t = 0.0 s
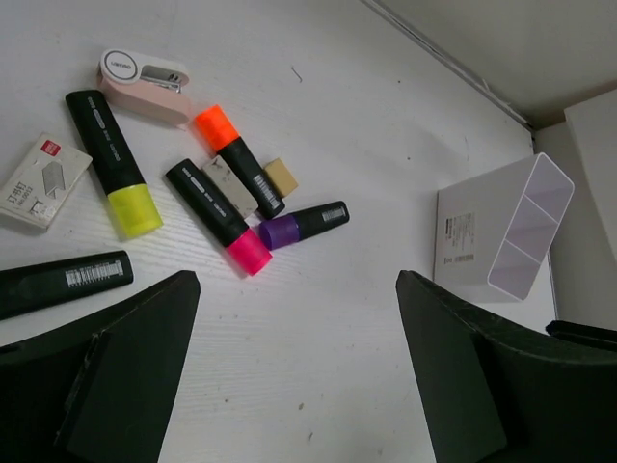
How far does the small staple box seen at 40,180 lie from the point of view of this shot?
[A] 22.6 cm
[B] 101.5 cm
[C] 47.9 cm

A

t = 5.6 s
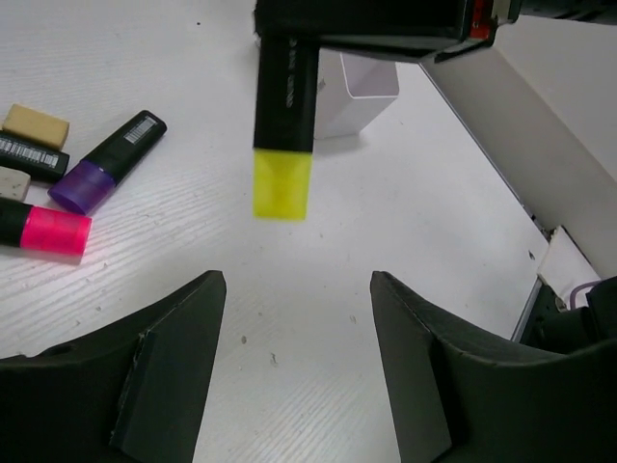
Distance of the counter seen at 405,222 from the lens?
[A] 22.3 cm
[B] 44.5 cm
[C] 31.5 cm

B

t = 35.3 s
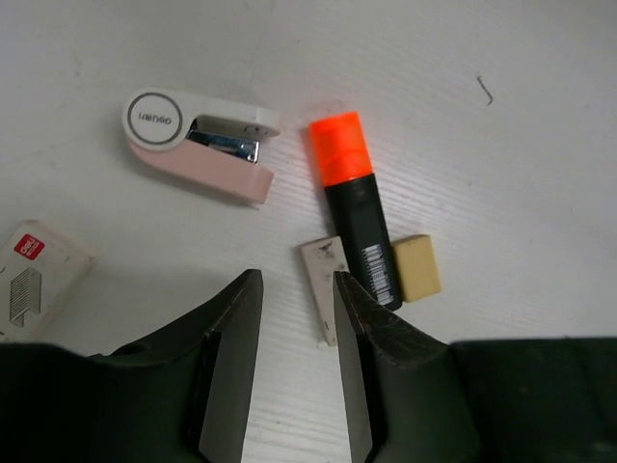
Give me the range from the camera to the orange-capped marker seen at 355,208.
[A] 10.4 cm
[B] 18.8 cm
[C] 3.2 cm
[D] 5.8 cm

B

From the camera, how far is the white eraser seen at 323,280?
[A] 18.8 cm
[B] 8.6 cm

A

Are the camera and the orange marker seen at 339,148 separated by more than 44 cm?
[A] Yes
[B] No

B

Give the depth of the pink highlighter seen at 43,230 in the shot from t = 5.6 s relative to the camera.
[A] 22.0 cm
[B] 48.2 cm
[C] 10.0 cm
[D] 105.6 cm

A

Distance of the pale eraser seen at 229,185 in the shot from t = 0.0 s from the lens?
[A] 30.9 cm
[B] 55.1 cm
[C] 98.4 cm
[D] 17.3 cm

A

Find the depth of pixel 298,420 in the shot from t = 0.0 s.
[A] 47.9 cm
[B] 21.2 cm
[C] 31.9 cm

C

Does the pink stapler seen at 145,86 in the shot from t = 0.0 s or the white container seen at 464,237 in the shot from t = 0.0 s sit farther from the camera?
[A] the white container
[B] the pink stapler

A

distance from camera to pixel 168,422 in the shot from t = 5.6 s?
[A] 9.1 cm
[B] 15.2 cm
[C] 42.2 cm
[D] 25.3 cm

A

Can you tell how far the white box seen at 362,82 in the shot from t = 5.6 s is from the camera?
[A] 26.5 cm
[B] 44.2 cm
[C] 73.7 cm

B

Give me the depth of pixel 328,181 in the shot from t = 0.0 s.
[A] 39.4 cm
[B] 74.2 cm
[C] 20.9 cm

A

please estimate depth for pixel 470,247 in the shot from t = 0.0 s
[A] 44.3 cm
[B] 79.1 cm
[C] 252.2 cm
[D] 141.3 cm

A

